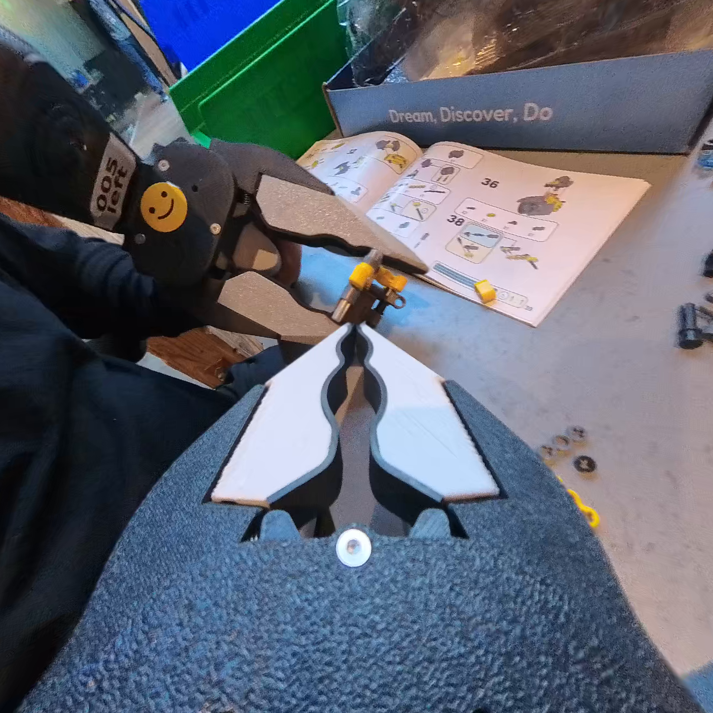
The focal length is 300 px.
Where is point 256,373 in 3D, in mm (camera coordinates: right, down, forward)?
(-136, 22, 407)

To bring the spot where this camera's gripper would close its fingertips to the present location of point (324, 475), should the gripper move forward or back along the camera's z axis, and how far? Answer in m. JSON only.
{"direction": "back", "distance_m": 0.084}

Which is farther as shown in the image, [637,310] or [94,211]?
[637,310]

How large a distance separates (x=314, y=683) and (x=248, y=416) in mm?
58

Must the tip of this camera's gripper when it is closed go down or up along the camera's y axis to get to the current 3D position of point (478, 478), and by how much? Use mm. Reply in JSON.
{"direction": "down", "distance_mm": 42}

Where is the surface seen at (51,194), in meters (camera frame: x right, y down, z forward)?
(-0.111, -0.059, 0.108)

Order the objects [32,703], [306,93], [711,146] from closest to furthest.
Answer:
1. [32,703]
2. [711,146]
3. [306,93]

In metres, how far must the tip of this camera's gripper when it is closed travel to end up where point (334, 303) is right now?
0.099

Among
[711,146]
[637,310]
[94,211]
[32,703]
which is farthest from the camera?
[711,146]

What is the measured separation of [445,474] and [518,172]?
0.849 feet

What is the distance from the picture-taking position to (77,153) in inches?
4.44

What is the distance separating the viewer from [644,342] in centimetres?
15.0

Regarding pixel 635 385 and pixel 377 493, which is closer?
pixel 377 493

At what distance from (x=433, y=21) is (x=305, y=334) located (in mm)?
303

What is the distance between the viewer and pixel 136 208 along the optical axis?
0.528ft

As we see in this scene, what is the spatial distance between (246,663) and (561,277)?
0.218m

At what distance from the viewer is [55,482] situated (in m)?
0.161

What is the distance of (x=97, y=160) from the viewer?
125 millimetres

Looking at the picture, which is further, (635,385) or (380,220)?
(380,220)

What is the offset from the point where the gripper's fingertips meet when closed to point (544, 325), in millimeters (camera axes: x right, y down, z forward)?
(109, -4, 20)

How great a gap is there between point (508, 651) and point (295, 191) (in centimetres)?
18.2

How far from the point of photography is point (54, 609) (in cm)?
13.4

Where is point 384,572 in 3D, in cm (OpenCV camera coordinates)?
(0.5, 3.5, 4.9)

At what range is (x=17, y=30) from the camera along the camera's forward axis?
3355mm

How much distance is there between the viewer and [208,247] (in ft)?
0.527

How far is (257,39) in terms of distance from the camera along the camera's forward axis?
0.449 meters

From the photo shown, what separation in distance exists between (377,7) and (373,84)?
0.167ft
